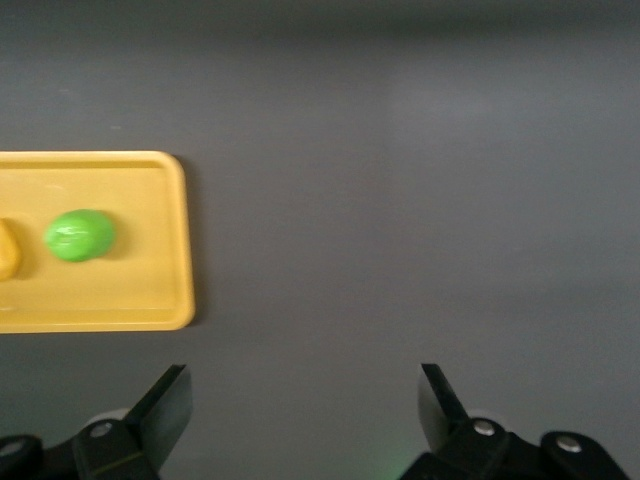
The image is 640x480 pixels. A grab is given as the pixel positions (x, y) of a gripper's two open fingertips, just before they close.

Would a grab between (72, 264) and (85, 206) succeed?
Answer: Yes

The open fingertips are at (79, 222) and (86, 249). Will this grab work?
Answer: No

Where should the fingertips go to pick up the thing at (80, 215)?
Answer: [[66, 204], [94, 264]]

